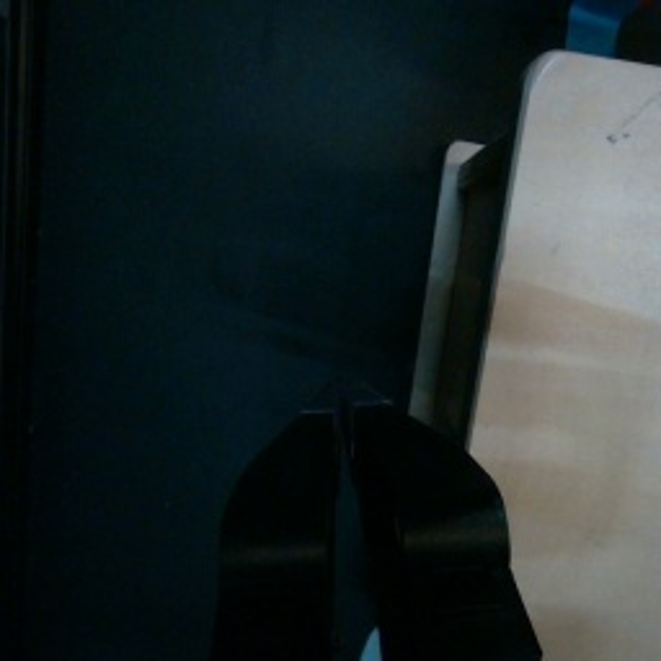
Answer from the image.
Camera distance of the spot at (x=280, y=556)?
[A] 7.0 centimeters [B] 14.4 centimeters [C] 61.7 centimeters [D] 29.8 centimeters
[A]
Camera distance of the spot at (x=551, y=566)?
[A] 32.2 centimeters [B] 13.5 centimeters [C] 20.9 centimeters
[B]
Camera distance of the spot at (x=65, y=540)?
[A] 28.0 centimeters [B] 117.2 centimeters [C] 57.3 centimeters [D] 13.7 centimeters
[A]
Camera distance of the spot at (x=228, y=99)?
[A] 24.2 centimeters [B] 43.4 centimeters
[A]
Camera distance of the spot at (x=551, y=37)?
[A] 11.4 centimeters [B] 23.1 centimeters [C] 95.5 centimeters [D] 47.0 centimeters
[B]
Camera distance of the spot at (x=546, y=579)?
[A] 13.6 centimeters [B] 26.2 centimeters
[A]
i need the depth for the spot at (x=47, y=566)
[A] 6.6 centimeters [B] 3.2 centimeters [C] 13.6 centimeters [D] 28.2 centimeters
[D]
